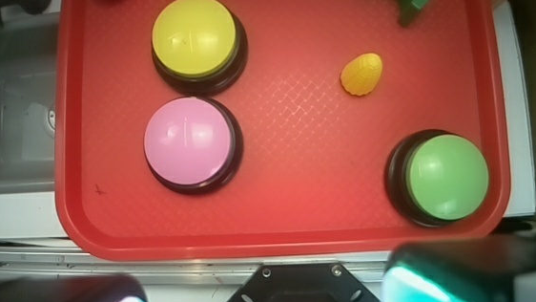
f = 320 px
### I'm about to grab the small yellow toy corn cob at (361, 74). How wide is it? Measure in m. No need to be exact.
0.04 m.

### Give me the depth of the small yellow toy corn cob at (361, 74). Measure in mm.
265 mm.

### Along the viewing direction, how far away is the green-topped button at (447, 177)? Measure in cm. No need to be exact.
25 cm.

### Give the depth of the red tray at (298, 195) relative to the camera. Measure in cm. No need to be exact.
29 cm.

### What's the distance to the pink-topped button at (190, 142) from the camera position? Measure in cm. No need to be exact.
25 cm.

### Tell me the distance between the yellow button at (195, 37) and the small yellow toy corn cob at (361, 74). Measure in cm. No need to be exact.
14 cm.

